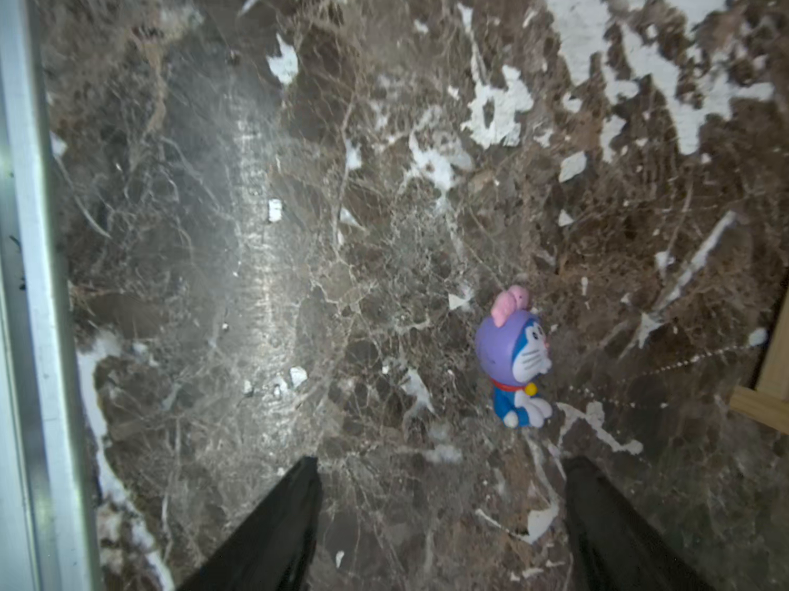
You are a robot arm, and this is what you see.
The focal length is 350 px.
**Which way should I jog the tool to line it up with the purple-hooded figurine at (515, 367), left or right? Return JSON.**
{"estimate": "right"}

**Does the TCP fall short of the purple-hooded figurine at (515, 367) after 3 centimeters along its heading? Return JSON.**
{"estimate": true}

